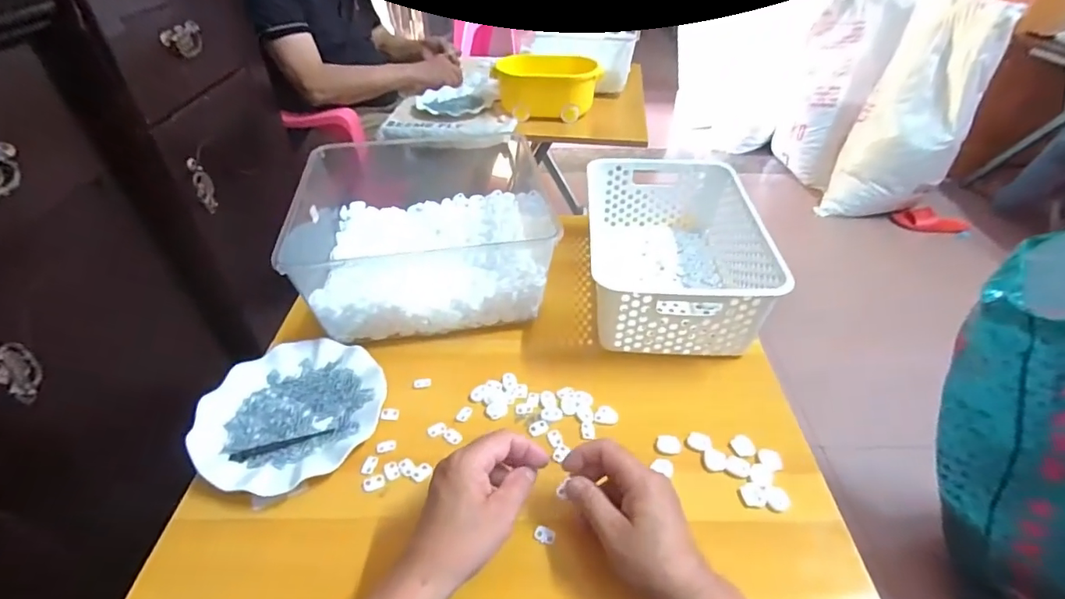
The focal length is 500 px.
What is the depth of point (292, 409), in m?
0.515
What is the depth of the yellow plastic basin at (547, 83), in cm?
118.1
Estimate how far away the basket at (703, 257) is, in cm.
66.5
